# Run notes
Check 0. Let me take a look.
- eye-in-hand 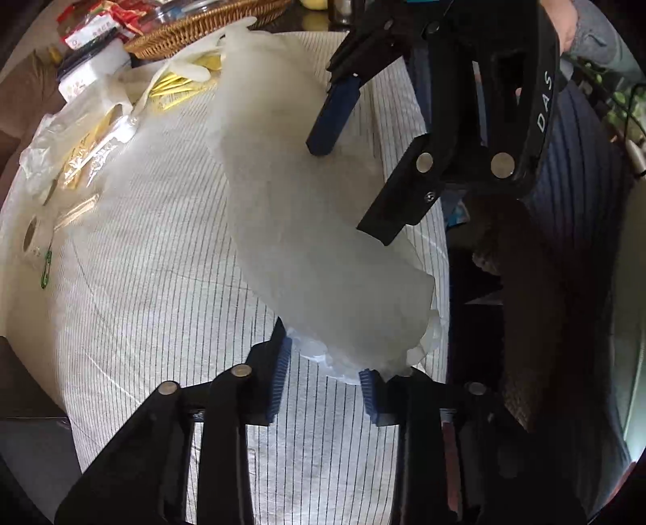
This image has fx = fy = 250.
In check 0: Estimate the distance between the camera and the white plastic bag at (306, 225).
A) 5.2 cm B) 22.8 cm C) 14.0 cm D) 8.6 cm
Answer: C
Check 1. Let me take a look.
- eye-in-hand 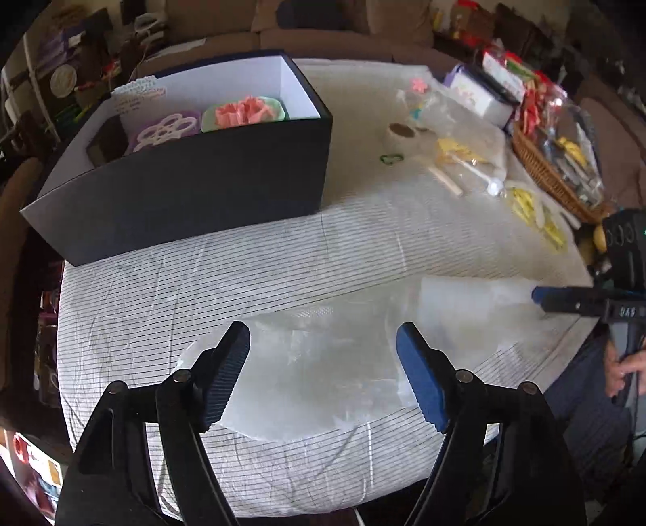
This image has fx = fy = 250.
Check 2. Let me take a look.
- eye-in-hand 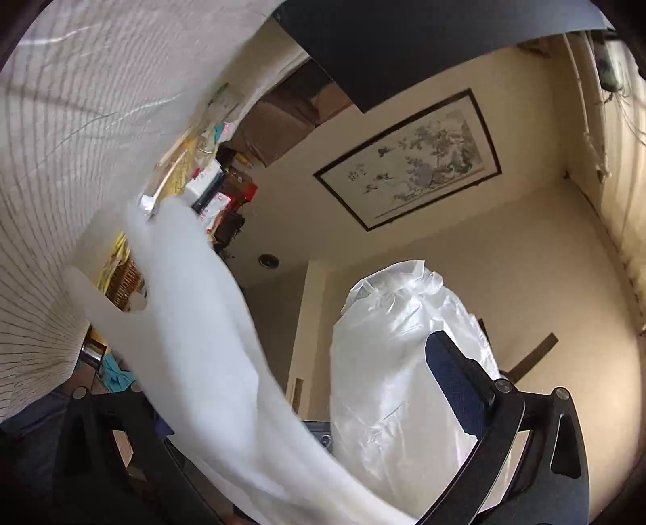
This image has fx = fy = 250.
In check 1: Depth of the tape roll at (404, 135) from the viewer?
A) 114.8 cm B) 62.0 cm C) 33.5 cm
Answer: C
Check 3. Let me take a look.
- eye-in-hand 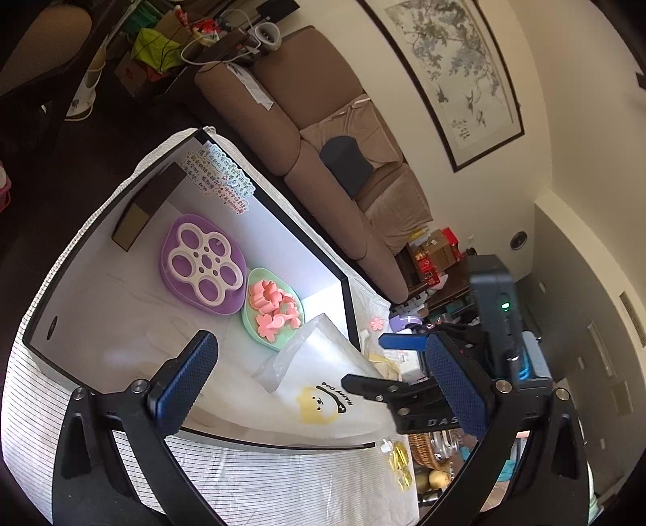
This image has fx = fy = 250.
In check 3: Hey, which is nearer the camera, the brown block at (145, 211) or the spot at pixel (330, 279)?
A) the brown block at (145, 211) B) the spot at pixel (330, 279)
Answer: A
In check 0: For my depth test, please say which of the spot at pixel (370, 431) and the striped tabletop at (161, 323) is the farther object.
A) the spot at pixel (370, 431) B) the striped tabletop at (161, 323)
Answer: B
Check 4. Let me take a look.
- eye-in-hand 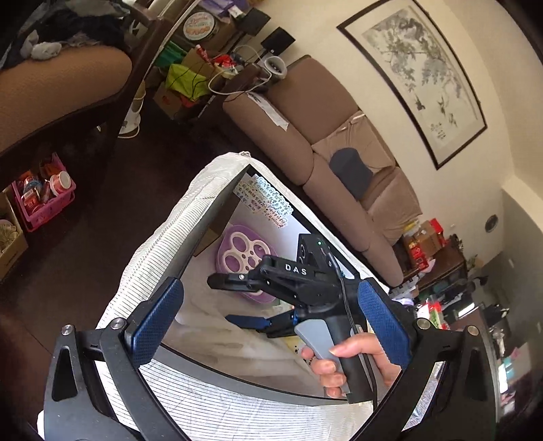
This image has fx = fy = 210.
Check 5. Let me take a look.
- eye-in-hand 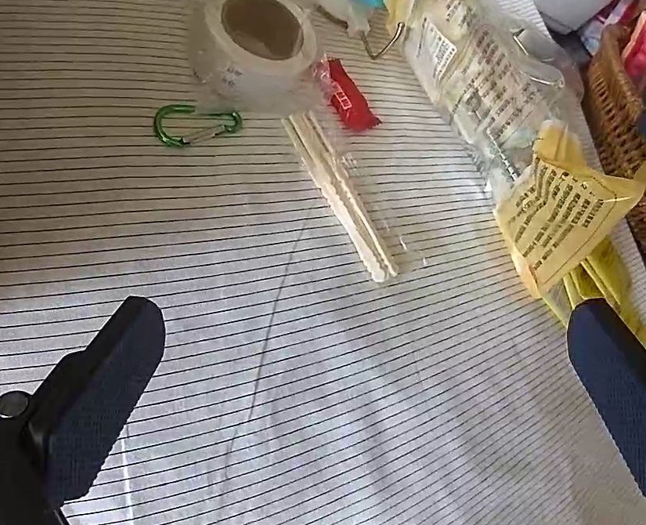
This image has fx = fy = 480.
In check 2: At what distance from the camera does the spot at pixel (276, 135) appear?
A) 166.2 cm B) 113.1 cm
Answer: A
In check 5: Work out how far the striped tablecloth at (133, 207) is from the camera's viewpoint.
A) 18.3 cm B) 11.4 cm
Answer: A
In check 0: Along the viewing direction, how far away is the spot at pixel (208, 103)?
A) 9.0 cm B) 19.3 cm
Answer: B
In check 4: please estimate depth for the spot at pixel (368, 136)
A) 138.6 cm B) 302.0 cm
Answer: A
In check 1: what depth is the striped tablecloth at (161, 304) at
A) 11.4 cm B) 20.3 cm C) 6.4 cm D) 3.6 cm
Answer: B
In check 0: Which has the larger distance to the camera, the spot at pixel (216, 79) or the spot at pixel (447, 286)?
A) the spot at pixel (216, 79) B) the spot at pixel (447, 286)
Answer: A
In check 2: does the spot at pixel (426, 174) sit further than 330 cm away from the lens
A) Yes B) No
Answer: B
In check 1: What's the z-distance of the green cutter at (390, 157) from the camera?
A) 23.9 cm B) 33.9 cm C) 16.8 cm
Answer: B
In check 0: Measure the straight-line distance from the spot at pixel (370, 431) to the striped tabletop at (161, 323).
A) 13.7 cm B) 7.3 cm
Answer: A
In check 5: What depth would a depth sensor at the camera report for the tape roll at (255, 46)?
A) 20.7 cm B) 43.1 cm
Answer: A
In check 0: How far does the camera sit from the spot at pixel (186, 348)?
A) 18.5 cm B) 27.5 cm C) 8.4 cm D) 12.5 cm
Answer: D
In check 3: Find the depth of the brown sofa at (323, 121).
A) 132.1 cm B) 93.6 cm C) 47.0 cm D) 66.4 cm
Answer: A
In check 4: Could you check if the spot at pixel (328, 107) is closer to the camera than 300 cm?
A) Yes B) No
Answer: A
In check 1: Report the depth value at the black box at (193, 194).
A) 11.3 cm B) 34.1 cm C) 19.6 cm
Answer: C
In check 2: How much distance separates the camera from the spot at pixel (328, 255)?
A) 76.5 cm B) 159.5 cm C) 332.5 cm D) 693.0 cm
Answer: C
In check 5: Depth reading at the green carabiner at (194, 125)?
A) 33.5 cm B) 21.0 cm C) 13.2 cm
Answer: B
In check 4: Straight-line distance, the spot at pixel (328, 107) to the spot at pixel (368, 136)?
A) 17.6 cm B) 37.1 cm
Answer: B
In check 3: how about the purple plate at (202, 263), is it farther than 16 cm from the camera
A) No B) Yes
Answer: B
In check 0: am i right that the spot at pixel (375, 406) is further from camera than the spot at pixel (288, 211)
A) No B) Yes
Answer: A
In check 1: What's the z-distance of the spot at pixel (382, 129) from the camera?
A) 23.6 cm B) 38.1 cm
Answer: B
